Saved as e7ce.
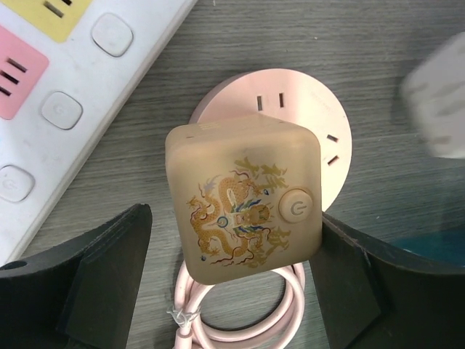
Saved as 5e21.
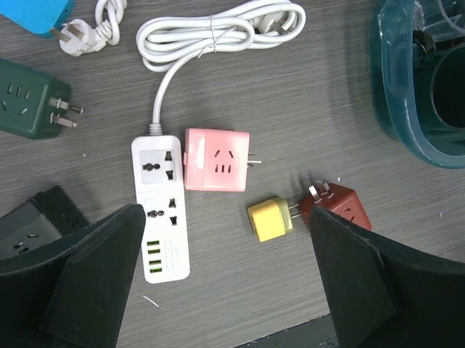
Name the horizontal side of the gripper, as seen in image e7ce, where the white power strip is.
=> left
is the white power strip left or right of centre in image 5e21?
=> left
